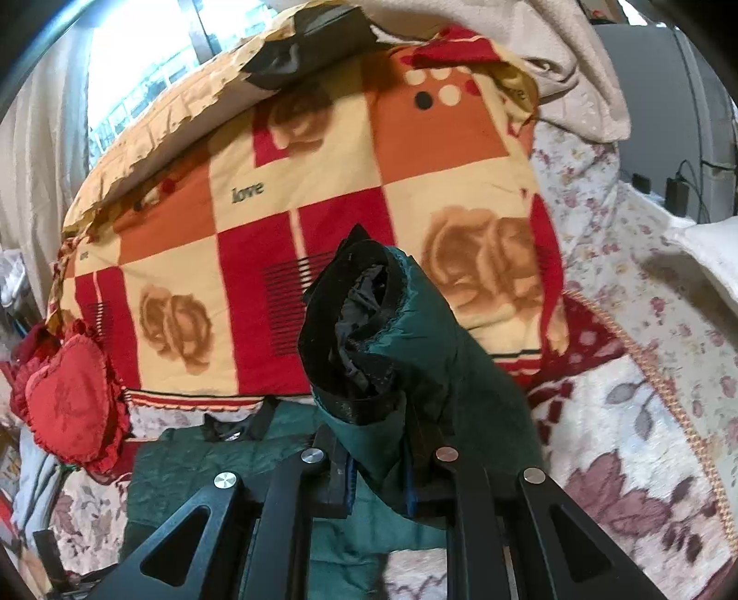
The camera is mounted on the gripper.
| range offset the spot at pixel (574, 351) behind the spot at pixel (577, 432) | 4cm |
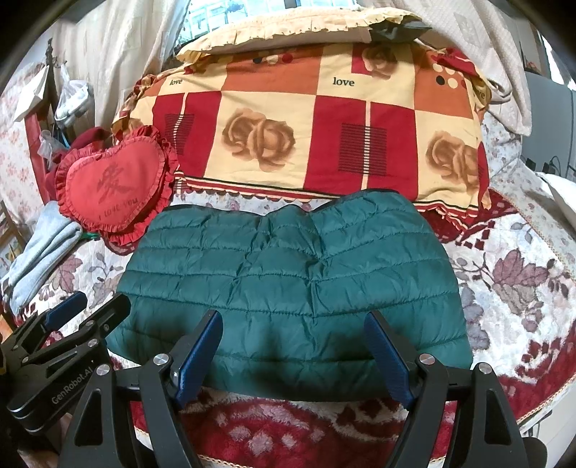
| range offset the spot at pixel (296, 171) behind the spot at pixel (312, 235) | 23cm |
